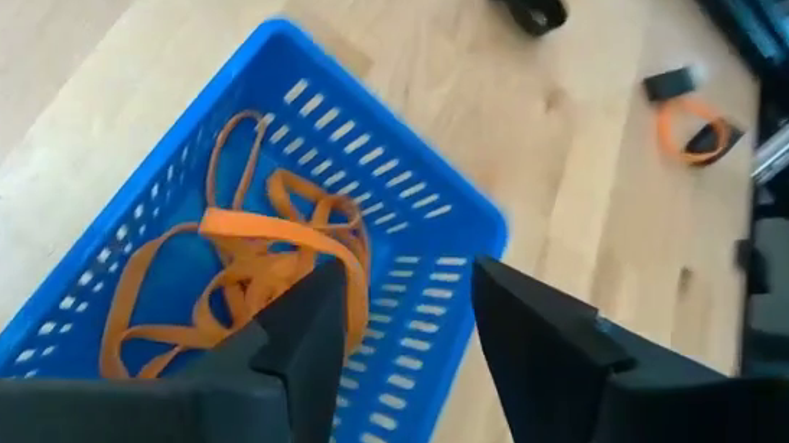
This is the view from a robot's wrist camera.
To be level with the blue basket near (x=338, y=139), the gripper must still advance 7.2 centimeters.
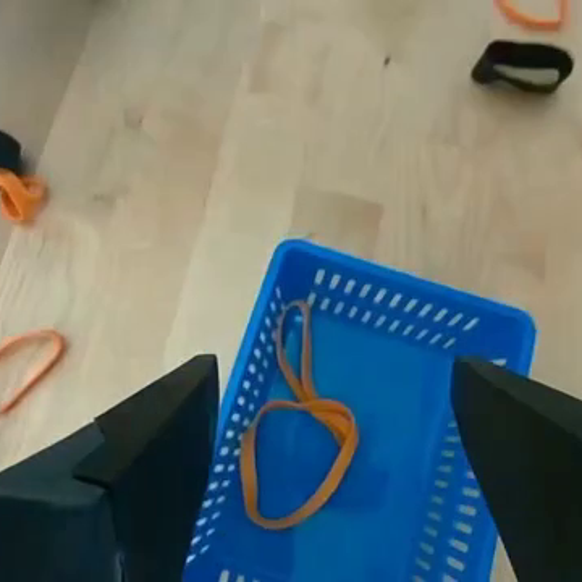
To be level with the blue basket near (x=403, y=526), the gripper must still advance 9.6 centimeters.
